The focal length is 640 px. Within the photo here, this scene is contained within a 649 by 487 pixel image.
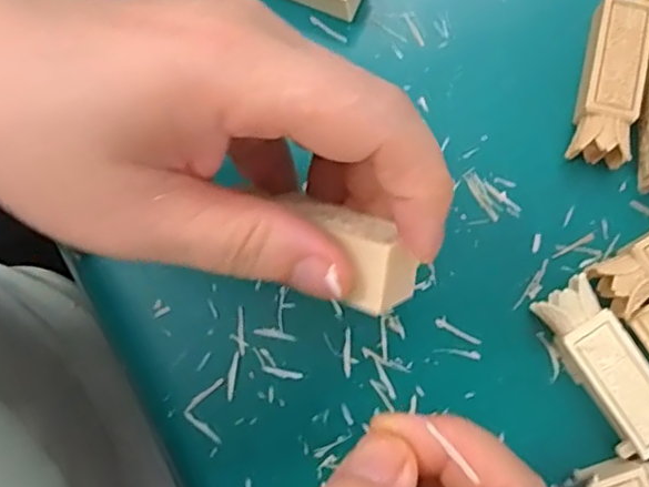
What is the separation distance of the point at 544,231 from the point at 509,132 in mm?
41

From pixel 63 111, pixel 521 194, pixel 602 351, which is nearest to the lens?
pixel 63 111

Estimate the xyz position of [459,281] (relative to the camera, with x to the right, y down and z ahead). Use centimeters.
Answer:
(5.1, 1.4, 23.6)

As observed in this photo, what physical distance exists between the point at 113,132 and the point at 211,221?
30 millimetres

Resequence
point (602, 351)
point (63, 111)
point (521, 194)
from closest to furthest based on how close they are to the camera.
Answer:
1. point (63, 111)
2. point (602, 351)
3. point (521, 194)

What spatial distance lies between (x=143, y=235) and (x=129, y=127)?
0.03 meters

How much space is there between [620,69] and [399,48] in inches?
3.33

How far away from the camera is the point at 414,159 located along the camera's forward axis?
0.14 metres

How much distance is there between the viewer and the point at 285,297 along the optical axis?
0.803 feet

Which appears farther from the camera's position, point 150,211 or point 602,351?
point 602,351

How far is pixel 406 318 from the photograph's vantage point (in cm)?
23.7

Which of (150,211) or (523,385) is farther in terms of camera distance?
(523,385)

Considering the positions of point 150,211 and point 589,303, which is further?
point 589,303

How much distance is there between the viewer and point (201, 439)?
0.24 m

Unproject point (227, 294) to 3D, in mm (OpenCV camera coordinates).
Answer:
(-35, 19, 247)

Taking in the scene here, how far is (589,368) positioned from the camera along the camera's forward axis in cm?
20.9

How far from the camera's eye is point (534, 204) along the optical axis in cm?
23.6

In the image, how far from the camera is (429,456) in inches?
6.09

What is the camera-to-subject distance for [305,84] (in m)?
0.14

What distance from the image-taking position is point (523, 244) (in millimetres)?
235

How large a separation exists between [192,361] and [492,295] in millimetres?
112

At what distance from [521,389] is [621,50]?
0.13 m

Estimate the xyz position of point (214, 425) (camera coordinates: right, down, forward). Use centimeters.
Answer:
(-3.8, 6.4, 24.0)
